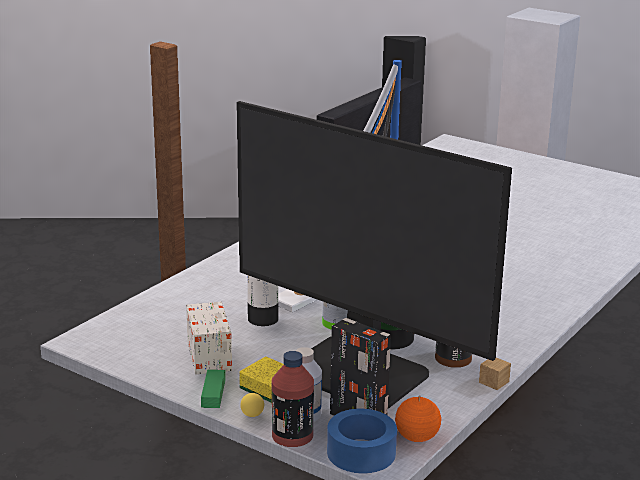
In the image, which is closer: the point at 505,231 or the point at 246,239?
the point at 505,231

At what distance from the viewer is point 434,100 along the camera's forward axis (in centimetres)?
442.7

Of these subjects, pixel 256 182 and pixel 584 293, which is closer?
pixel 256 182

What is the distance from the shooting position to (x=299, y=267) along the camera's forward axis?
6.660 feet

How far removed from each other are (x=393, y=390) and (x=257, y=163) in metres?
0.46

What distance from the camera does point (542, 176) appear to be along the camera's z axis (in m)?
2.95

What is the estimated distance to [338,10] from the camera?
426.9cm

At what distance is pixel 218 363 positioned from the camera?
202.6 centimetres

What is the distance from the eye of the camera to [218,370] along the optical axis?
1999mm

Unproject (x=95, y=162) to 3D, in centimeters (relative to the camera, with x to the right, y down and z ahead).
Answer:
(-87.9, -30.3, 447.7)

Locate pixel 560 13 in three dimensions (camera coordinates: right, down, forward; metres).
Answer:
(0.803, -0.756, 3.818)

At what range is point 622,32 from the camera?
4.34m

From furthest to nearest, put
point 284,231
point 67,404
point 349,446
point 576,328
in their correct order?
point 67,404, point 576,328, point 284,231, point 349,446

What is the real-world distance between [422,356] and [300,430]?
0.37 metres

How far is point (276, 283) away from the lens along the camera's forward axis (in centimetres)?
207.8

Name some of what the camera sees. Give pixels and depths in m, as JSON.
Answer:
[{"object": "box", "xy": [359, 367], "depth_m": 1.837}, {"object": "block", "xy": [213, 389], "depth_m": 1.941}]

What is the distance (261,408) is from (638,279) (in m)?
2.56

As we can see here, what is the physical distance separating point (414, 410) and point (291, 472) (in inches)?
50.44
